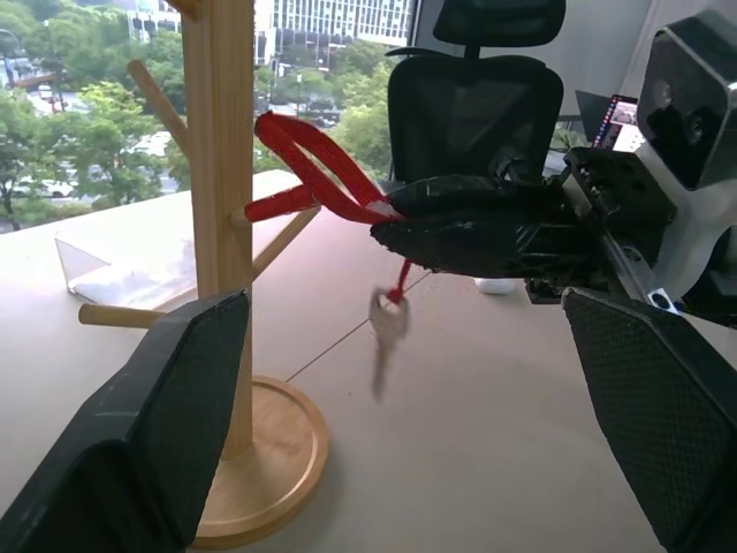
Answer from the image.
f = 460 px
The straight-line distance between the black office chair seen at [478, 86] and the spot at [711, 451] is 100 cm.
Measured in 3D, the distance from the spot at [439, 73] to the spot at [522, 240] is 89 cm.
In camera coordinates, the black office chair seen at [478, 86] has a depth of 95 cm.
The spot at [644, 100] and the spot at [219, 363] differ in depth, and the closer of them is the spot at [219, 363].
